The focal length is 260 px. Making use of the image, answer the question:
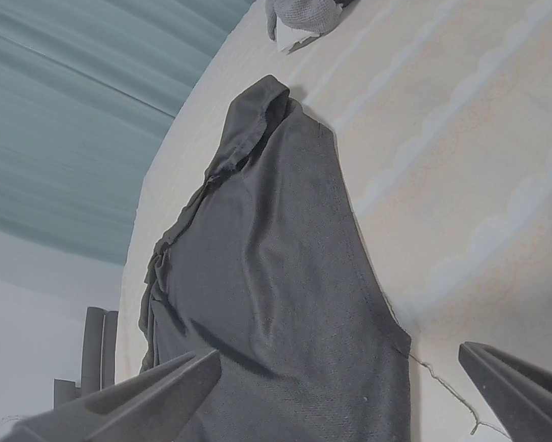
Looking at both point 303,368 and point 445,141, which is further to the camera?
point 303,368

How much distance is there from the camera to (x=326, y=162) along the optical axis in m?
0.201

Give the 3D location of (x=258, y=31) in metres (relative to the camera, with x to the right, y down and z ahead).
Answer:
(-0.065, -0.480, 0.591)

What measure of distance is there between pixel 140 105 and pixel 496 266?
5.849 feet

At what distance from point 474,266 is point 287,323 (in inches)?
5.29

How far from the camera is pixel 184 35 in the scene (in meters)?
1.219

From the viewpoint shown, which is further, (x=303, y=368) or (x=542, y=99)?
(x=303, y=368)

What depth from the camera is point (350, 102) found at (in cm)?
20.9

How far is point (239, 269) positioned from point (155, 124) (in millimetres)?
1618

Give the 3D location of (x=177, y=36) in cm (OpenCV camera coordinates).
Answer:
(-56.3, -96.1, 121.4)

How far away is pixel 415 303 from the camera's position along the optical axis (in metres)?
0.120

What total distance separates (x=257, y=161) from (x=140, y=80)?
148.9cm

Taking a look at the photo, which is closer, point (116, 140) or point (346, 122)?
point (346, 122)

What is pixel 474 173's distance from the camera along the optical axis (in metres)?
0.111

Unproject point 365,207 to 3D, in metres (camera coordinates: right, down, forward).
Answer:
(0.059, -0.009, 0.166)

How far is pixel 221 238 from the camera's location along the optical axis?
0.315m

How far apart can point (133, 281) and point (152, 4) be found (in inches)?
51.44

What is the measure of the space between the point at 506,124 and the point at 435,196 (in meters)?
0.058

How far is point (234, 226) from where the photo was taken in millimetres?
295

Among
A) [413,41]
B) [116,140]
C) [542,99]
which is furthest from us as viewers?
[116,140]

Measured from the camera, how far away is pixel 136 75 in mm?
1320

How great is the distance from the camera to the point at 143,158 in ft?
5.610

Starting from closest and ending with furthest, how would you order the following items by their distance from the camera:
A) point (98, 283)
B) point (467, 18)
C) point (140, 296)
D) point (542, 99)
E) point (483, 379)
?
point (483, 379) < point (542, 99) < point (467, 18) < point (140, 296) < point (98, 283)
